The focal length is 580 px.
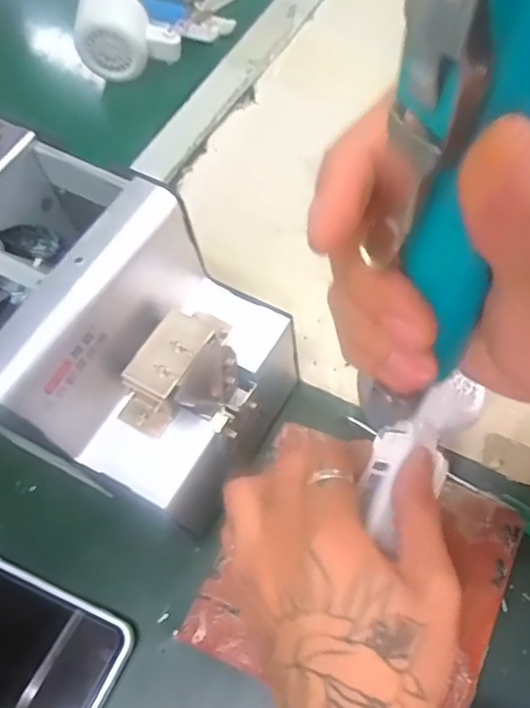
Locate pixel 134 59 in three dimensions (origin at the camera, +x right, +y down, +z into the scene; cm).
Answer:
(-10.6, -24.4, 53.3)

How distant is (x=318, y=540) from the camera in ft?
0.726

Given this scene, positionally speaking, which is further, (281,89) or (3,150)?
(281,89)

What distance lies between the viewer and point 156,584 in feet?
1.106

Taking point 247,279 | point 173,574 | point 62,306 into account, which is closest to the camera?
point 62,306

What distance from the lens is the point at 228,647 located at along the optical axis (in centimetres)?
27.7

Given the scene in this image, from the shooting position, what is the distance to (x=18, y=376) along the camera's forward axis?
0.247 meters

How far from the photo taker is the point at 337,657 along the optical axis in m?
0.207

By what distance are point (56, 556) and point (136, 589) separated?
55mm

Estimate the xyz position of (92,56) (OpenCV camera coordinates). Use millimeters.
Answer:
(-138, -242, 528)

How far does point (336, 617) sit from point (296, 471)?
0.071 meters

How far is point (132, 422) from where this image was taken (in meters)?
0.299

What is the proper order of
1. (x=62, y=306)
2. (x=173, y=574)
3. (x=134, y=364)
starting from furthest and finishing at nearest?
(x=173, y=574)
(x=134, y=364)
(x=62, y=306)

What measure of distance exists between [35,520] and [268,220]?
26.8 cm

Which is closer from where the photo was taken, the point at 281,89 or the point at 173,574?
the point at 173,574

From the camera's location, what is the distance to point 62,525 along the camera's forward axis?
0.362 m

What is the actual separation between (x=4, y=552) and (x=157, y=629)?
0.348 feet

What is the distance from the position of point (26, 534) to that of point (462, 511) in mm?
260

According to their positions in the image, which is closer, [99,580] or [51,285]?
[51,285]

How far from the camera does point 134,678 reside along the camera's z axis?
31.1cm

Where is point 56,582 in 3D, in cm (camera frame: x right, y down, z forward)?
(-12.1, 13.6, 34.3)

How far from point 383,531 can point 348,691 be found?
2.91 inches

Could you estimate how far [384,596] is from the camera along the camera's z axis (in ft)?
0.698
